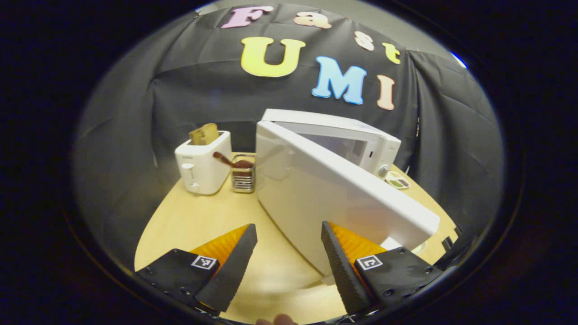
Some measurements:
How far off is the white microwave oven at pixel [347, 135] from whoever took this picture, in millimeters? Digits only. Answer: 361
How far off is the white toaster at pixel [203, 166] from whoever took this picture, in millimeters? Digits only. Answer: 368
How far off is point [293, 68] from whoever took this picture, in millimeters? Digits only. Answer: 619
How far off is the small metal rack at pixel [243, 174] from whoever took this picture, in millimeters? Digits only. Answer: 419
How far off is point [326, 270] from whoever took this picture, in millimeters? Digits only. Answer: 188
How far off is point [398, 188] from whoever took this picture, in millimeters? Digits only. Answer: 536
